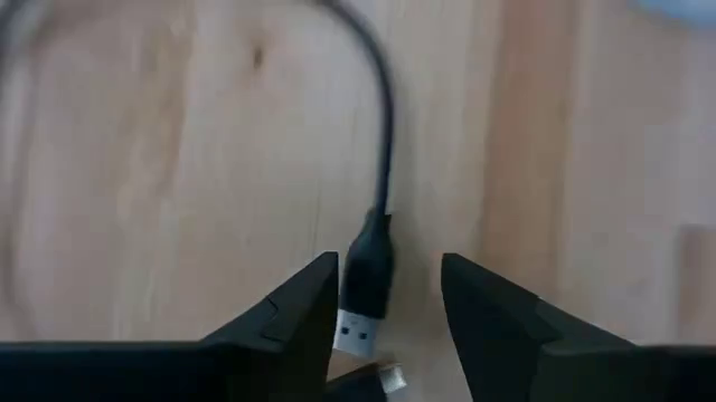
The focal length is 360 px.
Is the surface at column 141, row 310 further away from the camera than the surface at column 326, row 297? (Y/N) -> Y
Is the surface at column 670, row 94 further away from the camera than the surface at column 25, row 292? (Y/N) -> Y
Is the black USB plug @ column 366, row 293 further away from the camera than the surface at column 516, row 299? (Y/N) -> Y
